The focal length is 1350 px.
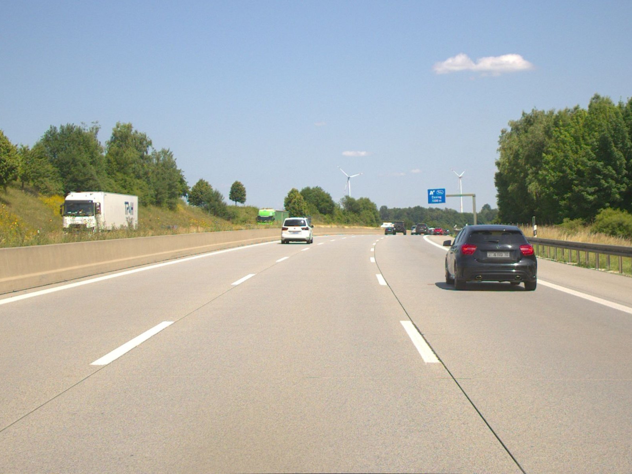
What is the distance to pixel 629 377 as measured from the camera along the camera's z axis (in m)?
13.2

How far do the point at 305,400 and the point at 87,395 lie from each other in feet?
6.21

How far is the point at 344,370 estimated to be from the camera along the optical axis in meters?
13.7

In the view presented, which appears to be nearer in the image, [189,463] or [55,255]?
[189,463]

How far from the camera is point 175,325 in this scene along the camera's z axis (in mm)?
19225

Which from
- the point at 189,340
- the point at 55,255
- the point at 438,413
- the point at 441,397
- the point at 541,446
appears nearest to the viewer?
the point at 541,446

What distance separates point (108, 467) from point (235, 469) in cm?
77

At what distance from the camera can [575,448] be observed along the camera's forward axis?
902 cm

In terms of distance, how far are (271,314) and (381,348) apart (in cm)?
568

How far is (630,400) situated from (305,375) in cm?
321

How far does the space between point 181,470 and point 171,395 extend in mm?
3526

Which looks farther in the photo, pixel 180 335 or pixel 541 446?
pixel 180 335

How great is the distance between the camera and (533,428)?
990 cm

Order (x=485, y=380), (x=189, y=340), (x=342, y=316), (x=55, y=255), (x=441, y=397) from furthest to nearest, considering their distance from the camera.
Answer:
1. (x=55, y=255)
2. (x=342, y=316)
3. (x=189, y=340)
4. (x=485, y=380)
5. (x=441, y=397)

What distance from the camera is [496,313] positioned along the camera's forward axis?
2178cm

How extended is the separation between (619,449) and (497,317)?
38.4 ft

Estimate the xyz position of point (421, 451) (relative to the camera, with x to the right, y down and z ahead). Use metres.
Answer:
(0.69, 1.40, 8.88)

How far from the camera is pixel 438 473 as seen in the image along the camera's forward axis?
817 centimetres

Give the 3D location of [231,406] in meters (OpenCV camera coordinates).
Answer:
(-0.68, 1.37, 11.02)

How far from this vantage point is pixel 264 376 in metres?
13.0

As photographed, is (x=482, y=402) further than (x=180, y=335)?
No

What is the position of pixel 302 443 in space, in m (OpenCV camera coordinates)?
(-0.09, 1.40, 9.22)

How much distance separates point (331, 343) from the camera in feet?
54.1
